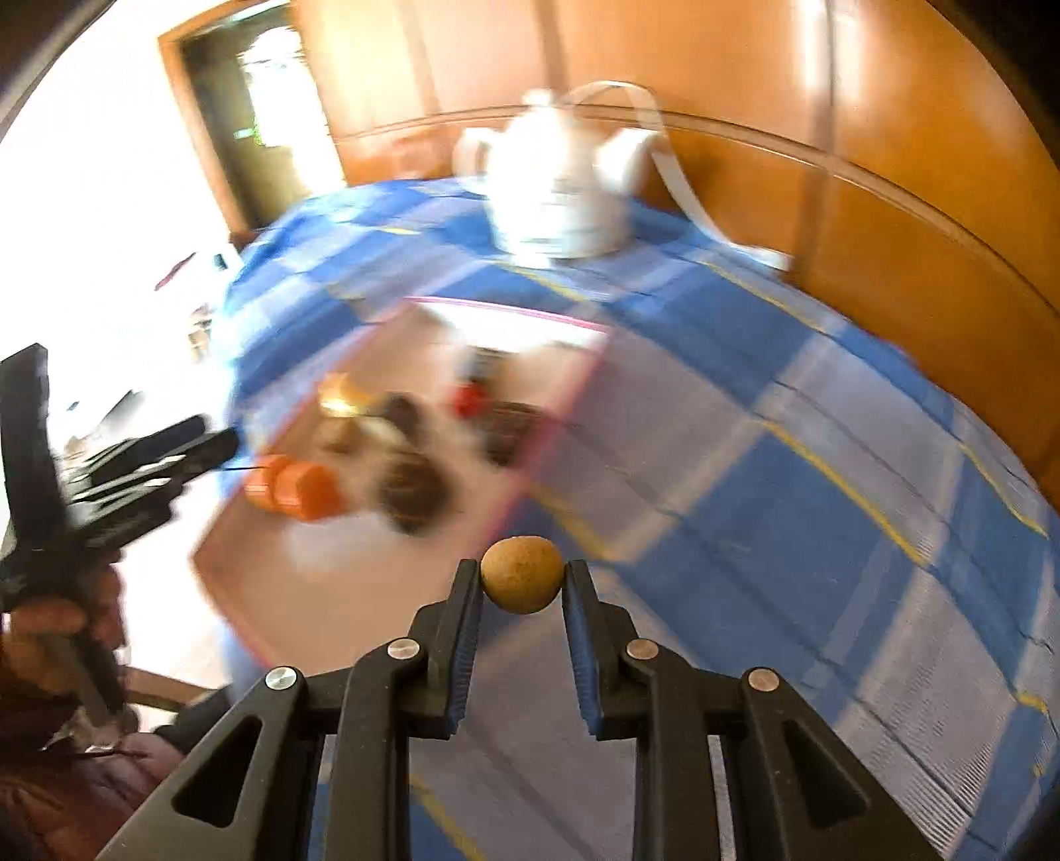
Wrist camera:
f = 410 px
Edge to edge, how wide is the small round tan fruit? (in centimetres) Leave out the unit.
2.4
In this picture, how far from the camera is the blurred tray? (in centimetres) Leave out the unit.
29.7
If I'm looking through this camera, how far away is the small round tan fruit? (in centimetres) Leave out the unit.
10.9
